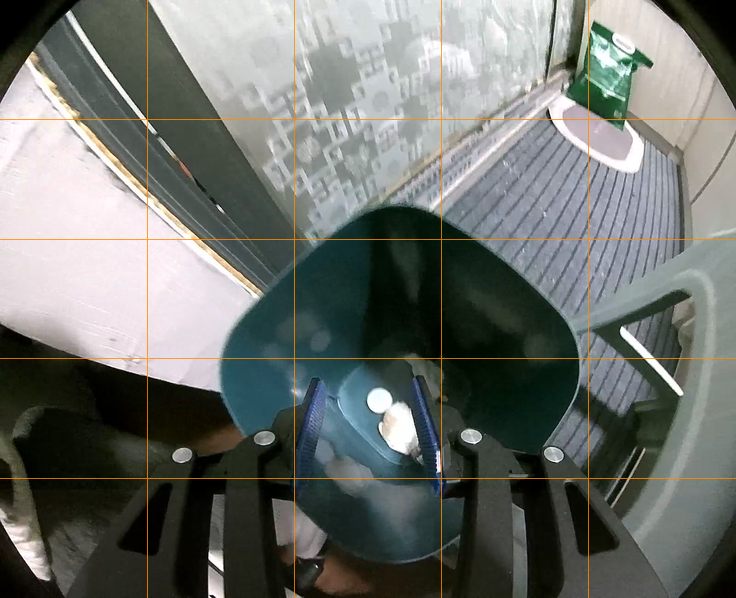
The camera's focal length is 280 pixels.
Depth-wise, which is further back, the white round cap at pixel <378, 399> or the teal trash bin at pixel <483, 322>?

the white round cap

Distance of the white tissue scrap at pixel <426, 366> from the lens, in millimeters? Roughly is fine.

430 mm

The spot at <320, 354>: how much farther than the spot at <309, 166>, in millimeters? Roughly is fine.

68 mm

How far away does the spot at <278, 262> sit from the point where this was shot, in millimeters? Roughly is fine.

323 mm

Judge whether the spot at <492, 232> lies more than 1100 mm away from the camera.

no

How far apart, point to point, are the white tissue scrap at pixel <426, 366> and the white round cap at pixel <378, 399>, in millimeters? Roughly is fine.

91 mm

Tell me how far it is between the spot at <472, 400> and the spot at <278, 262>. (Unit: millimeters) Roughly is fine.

328 mm

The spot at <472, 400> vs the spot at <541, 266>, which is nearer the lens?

the spot at <472, 400>

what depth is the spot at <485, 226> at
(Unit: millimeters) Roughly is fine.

516 mm

